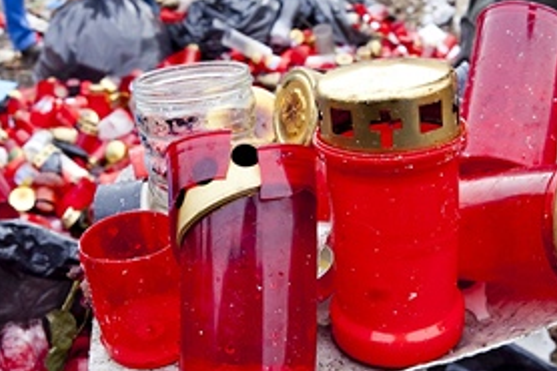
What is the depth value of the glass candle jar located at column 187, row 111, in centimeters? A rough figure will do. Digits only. 73
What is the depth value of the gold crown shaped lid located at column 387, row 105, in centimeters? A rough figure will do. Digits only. 57
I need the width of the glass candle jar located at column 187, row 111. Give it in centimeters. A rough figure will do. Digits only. 8
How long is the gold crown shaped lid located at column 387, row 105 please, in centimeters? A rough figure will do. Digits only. 7
